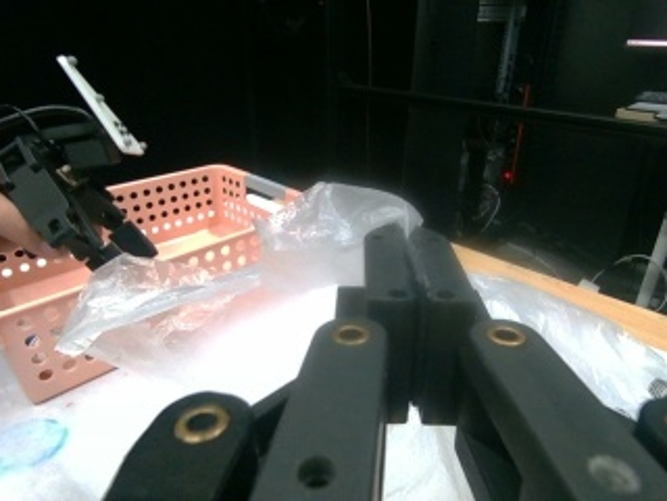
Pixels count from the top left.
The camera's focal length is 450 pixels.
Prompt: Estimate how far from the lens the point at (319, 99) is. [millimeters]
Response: 1436 millimeters.

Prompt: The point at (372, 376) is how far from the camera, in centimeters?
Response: 6 centimeters.

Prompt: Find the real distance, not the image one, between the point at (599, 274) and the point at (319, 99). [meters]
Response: 1.21 meters.

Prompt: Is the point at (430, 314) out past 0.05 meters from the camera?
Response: Yes.

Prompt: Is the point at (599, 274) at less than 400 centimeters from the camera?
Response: Yes.

